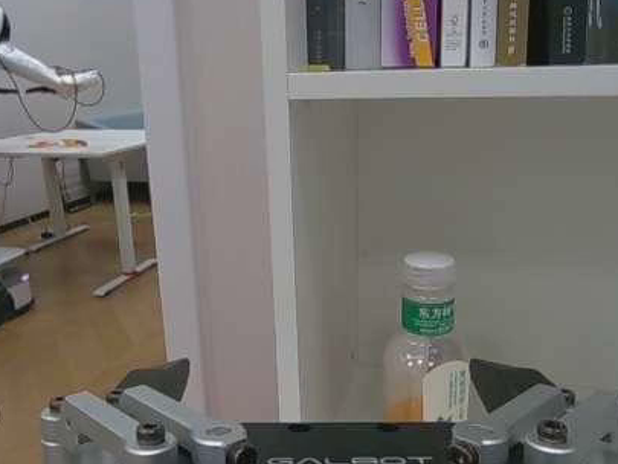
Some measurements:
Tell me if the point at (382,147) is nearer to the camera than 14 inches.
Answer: No.
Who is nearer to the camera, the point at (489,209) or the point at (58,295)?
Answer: The point at (489,209).
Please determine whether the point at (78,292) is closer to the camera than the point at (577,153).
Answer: No.
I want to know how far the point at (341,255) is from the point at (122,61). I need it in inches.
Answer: 187.6 inches.
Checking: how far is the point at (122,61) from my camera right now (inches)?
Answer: 190.8 inches.
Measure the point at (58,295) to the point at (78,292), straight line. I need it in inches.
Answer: 3.5 inches.
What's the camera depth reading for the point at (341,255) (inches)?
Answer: 22.2 inches.
